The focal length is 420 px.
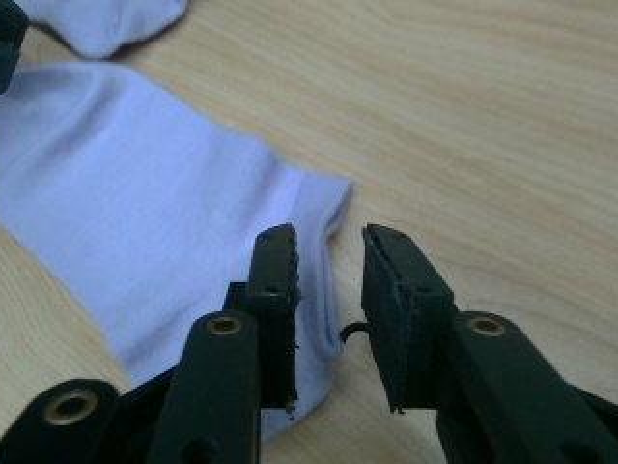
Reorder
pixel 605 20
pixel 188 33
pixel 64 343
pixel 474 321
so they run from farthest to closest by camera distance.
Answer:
pixel 188 33 > pixel 605 20 > pixel 64 343 > pixel 474 321

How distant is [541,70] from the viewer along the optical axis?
0.16m

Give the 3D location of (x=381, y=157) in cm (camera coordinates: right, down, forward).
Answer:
(2.5, -2.6, 14.9)

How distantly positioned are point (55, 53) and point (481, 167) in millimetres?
197

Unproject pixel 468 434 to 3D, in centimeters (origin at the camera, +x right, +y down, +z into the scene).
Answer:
(2.5, 3.2, 6.7)

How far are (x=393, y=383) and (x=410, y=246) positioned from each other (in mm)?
29

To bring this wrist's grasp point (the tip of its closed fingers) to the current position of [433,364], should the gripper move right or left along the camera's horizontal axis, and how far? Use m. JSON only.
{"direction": "right", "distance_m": 0.018}

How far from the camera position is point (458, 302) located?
124 mm

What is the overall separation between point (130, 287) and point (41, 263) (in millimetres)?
44

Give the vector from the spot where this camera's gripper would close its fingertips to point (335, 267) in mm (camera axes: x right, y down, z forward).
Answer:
(3, 2, 8)

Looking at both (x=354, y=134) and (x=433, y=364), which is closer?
(x=433, y=364)

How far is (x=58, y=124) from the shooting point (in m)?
0.17

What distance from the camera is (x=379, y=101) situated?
0.522ft

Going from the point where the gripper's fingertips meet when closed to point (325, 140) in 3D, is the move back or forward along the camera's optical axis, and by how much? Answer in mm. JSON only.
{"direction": "forward", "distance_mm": 42}

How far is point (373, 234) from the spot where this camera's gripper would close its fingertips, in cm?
2.0

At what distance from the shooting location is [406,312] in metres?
0.08

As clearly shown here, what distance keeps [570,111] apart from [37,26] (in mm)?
242

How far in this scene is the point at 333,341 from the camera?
0.11m

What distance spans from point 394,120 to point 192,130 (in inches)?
3.04

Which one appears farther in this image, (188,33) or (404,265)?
(188,33)

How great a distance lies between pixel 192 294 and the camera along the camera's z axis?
119 mm

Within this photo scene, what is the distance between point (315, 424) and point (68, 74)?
0.560ft

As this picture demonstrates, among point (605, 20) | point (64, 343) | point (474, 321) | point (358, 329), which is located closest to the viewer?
point (474, 321)

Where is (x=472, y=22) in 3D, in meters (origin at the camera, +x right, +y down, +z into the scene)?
(0.066, -0.084, 0.170)

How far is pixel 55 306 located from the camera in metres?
0.14

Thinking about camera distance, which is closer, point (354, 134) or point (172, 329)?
point (172, 329)

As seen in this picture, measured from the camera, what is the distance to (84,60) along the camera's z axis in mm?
188
